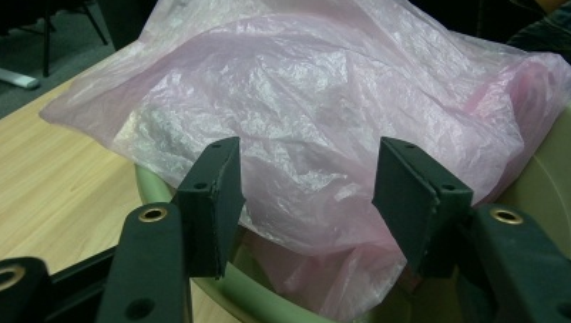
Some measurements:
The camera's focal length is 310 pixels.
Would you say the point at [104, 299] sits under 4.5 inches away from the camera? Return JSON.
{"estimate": true}
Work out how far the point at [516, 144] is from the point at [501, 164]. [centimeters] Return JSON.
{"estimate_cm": 1.4}
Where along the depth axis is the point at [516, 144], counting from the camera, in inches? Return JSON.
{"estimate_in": 6.5}
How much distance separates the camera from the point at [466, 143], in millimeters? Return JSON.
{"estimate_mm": 165}
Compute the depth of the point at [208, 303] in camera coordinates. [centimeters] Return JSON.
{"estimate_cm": 26.7}
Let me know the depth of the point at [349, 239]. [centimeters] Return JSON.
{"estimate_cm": 14.4}
